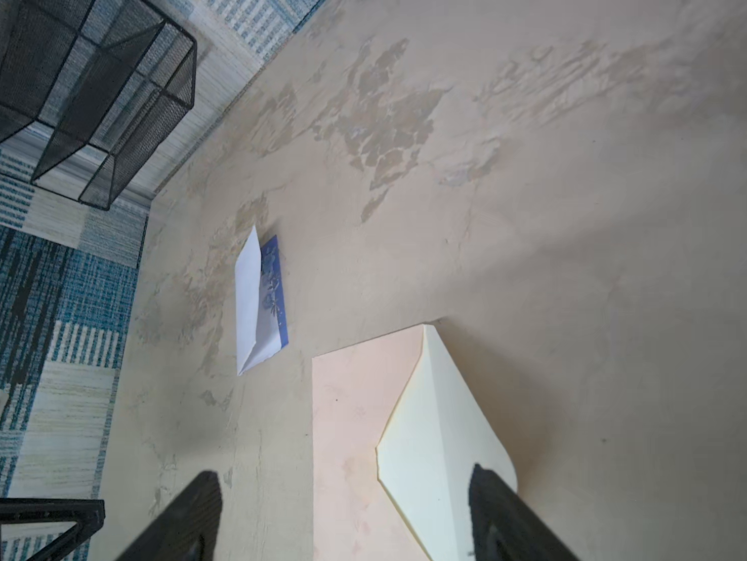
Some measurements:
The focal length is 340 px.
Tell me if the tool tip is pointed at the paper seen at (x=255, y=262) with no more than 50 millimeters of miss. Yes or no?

no

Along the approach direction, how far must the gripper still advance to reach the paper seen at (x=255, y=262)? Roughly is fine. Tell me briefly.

274 millimeters forward.

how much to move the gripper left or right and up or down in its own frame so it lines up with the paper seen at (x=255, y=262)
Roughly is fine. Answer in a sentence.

Move 91 millimeters left and 41 millimeters down.

